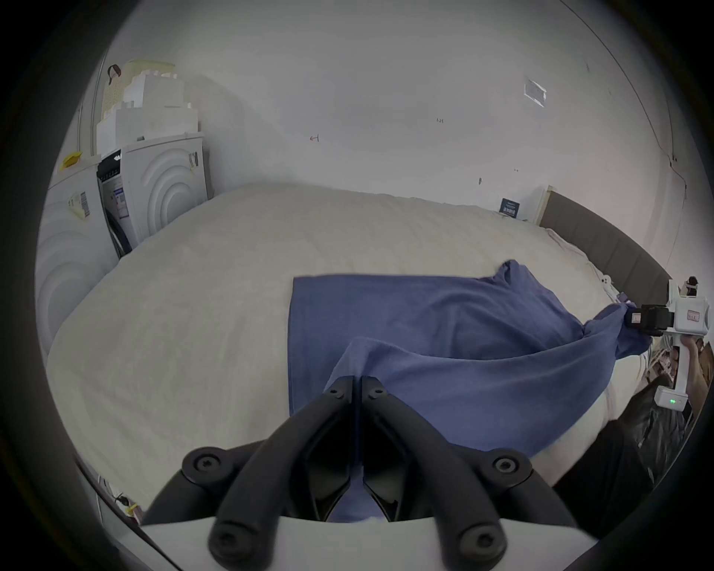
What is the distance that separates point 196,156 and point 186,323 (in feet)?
3.29

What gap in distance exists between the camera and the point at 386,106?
0.81m

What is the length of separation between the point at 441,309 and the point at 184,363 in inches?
15.14

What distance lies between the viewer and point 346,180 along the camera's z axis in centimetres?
104.8

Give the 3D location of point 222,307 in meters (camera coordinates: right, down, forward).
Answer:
(-0.209, 0.033, 0.282)

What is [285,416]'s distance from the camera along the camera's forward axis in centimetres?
18.2

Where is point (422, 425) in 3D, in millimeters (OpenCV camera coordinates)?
(23, 49, 62)

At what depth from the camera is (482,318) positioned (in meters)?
0.32

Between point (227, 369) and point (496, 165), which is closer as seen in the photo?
point (227, 369)

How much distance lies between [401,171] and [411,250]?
768 mm

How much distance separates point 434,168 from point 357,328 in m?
1.11

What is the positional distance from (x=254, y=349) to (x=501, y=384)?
295 mm

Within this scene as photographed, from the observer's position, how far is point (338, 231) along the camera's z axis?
0.53 m

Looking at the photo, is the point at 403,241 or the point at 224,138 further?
the point at 224,138

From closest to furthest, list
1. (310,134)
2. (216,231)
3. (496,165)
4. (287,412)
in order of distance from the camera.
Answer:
(287,412)
(216,231)
(310,134)
(496,165)

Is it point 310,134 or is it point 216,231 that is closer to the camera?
point 216,231

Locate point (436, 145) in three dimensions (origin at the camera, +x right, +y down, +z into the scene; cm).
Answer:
(43.1, -76.8, 93.8)

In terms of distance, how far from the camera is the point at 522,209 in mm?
1149

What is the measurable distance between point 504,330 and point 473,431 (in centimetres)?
21.1

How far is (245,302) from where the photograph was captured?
29.8cm

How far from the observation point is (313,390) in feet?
0.68

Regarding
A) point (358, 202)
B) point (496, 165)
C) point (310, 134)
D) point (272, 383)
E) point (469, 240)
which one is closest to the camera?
point (272, 383)

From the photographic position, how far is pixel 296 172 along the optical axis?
3.282 feet
